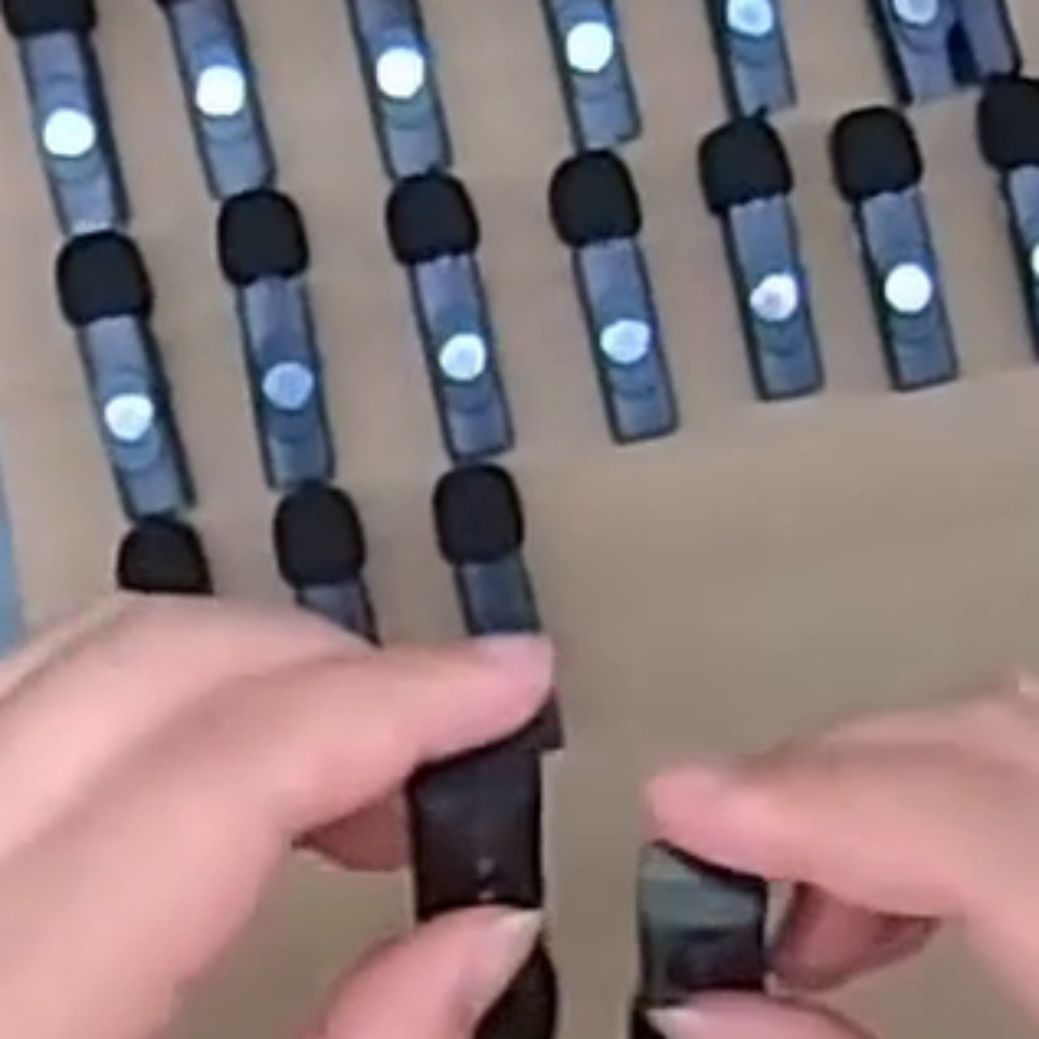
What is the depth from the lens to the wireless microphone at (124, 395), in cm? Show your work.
Edges: (92, 232), (153, 522)
Physical span parallel to the image plane ≈ 6.5 cm
Span in pixels = sqrt((153 - 92)^2 + (522 - 232)^2) = 296 px
Focal length ≈ 2370 px
Depth = focal length * physical span / span in pixels = 2370 * 6.5 / 296 = 52.0 cm
